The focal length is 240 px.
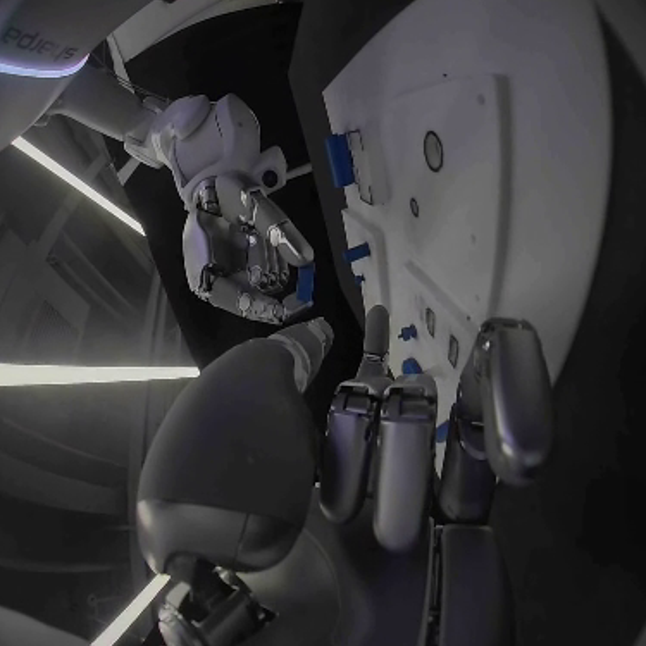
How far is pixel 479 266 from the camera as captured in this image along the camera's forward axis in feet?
0.373

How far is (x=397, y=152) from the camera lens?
16.3 centimetres

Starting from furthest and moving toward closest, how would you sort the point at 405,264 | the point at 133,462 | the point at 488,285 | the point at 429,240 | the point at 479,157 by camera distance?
the point at 133,462 > the point at 405,264 > the point at 429,240 > the point at 488,285 > the point at 479,157

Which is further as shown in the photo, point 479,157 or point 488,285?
point 488,285

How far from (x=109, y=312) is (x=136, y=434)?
122.6 centimetres

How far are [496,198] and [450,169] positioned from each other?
3.4cm

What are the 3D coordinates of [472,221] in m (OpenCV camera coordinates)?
(0.081, -0.046, 0.109)

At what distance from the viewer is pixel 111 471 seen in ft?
5.528

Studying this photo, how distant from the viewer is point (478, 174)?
94 millimetres

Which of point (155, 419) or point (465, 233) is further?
point (155, 419)

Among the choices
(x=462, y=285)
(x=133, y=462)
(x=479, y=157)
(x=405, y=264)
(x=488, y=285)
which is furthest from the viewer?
(x=133, y=462)

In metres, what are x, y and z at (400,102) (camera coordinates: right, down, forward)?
(0.054, -0.123, 0.132)

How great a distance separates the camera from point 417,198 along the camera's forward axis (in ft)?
0.518

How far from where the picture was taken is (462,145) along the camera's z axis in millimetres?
97

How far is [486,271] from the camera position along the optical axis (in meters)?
0.109

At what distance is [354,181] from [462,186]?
204 millimetres

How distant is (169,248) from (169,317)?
60.01 inches

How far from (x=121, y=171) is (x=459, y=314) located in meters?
1.797

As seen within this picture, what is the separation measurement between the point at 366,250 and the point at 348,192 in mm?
98

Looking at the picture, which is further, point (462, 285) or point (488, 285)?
point (462, 285)

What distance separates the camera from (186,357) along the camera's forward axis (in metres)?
2.334

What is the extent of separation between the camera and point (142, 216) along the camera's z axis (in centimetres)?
112.9

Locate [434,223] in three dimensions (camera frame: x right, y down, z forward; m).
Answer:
(0.076, -0.056, 0.146)
